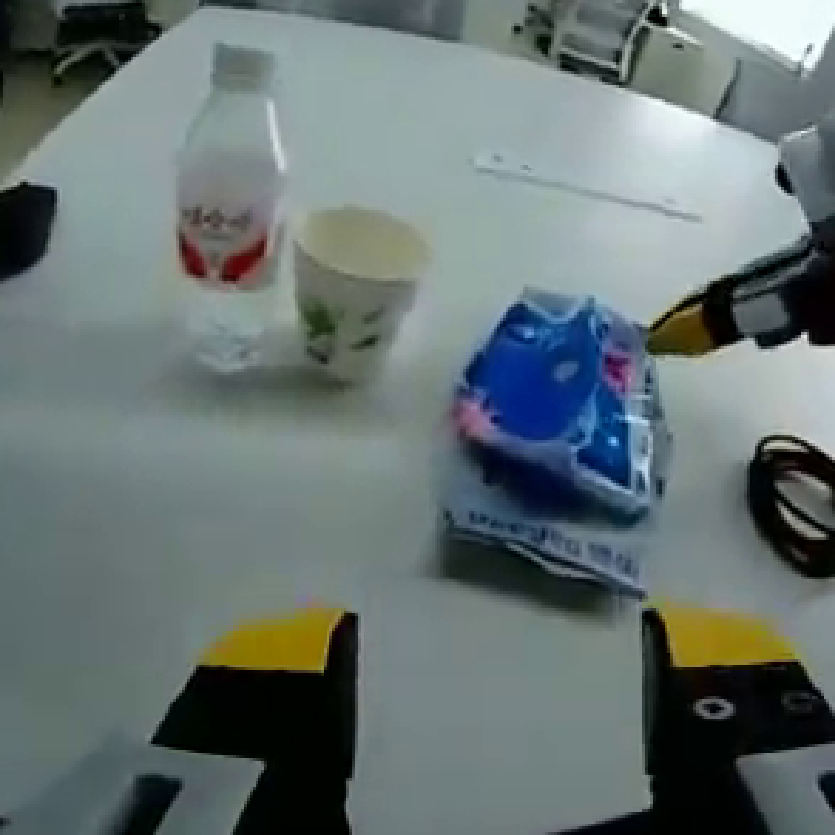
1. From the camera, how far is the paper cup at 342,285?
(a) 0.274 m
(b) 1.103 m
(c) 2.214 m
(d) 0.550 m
a
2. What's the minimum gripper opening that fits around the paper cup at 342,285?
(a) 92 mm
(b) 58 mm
b
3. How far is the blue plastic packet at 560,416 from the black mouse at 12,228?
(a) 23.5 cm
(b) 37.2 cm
b
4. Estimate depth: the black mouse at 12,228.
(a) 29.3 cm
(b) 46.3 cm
a
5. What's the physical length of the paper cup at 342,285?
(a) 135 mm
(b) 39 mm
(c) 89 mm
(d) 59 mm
c
